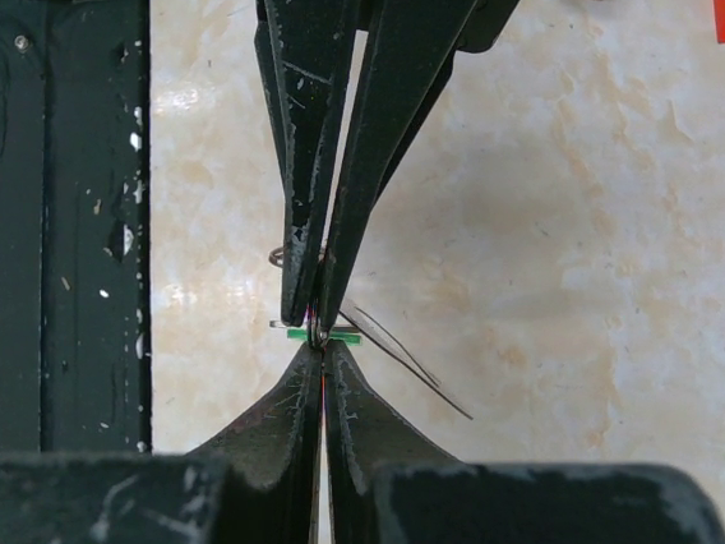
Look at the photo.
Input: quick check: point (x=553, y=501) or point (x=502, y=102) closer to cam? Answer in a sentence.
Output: That's point (x=553, y=501).
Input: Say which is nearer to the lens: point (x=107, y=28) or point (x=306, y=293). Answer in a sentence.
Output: That's point (x=306, y=293).
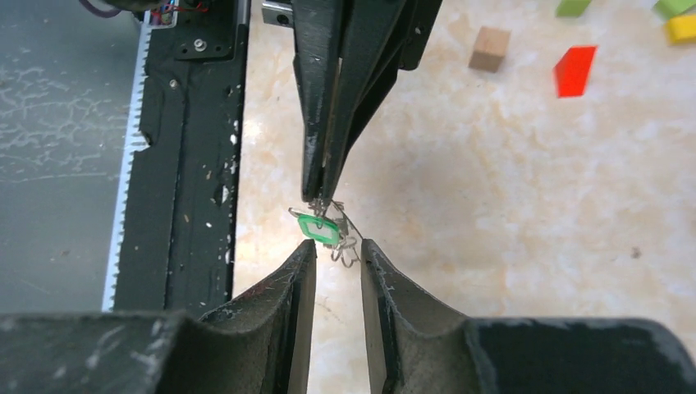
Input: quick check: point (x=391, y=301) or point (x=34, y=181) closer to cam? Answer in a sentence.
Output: That's point (x=391, y=301).
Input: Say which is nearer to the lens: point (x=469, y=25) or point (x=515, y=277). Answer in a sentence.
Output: That's point (x=515, y=277).
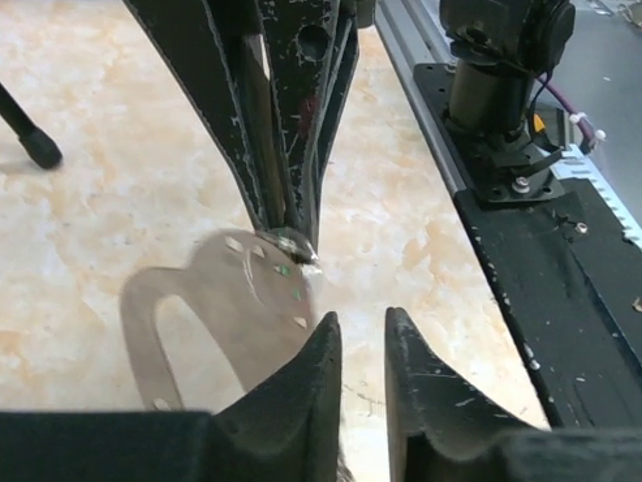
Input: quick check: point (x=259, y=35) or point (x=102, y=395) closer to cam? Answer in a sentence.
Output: That's point (x=259, y=35).
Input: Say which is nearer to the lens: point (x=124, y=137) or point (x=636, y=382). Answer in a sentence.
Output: That's point (x=636, y=382).
